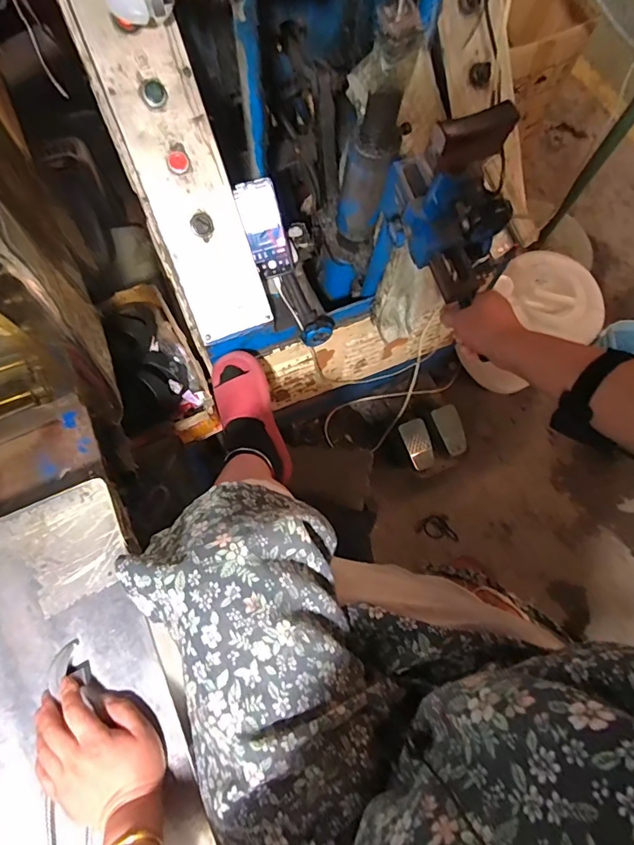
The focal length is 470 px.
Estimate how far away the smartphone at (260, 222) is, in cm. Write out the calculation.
Edge pixels: (250, 181), (277, 275)
Actual size across the line of sight ≈ 17.2 cm
Size in pixels = √((277 - 250)² + (275 - 181)²) = 98 px
Depth = focal length × actual size / size in pixels = 470 × 17.2 / 98 = 82.5 cm
